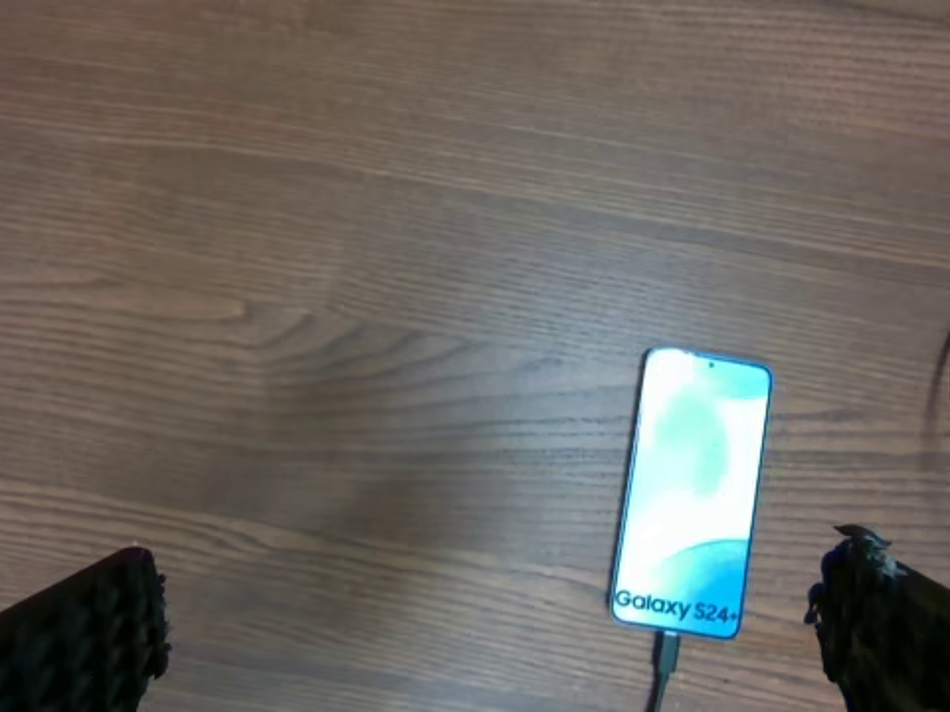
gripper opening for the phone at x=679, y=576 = 7.4 cm
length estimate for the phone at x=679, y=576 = 15.7 cm
